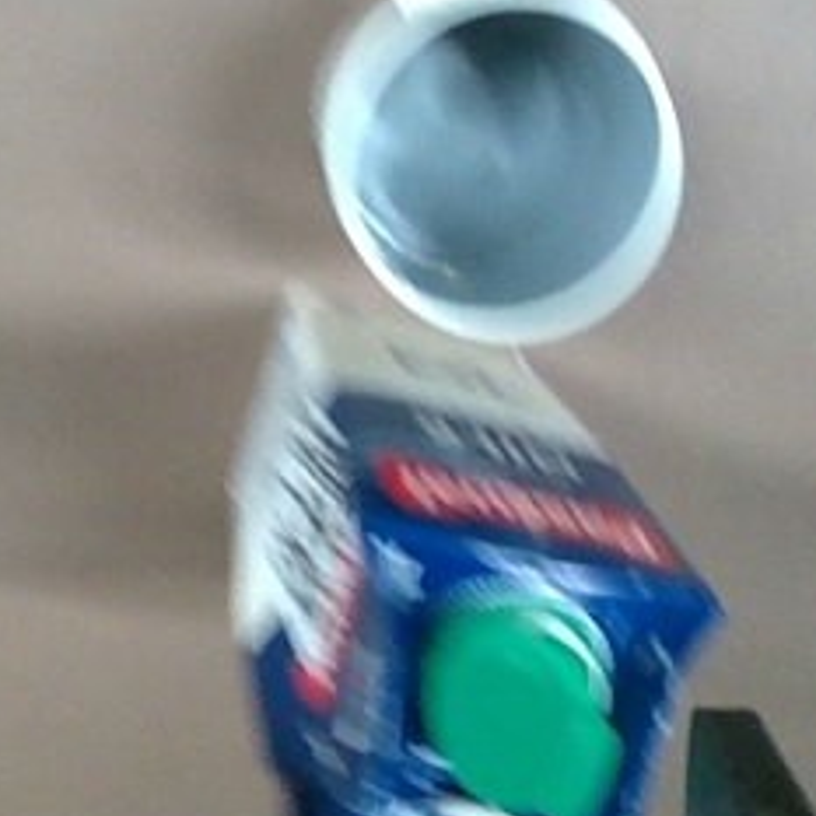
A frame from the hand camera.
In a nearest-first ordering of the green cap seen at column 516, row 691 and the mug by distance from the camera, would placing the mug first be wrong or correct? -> Wrong
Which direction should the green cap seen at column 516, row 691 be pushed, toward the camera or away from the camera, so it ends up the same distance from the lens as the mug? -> Away from the camera
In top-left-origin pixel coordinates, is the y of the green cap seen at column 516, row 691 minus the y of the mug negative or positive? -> Positive
